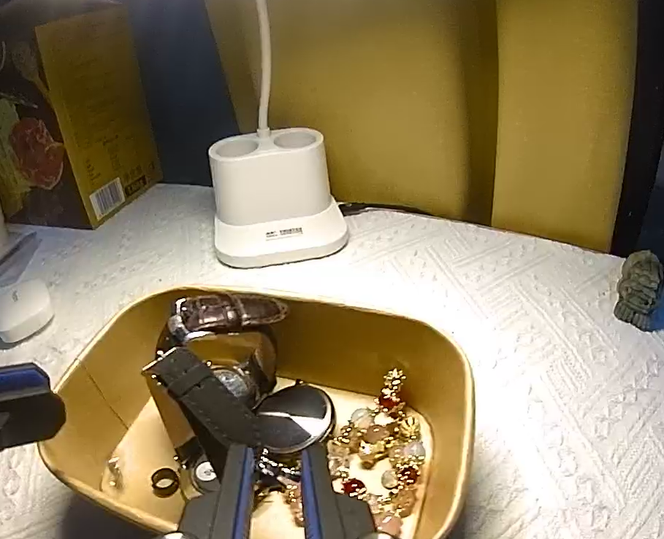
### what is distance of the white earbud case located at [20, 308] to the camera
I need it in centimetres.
Somewhere near 26.3 centimetres.

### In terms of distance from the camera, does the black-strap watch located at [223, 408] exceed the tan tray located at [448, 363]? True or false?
False.

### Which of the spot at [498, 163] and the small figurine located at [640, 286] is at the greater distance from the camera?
My answer is the spot at [498, 163].

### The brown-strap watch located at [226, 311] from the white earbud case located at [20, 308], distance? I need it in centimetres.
It's about 19.8 centimetres.

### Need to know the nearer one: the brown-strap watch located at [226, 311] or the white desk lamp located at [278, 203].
The brown-strap watch, it seems.

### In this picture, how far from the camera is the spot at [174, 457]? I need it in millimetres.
The spot at [174, 457] sits about 186 millimetres away.

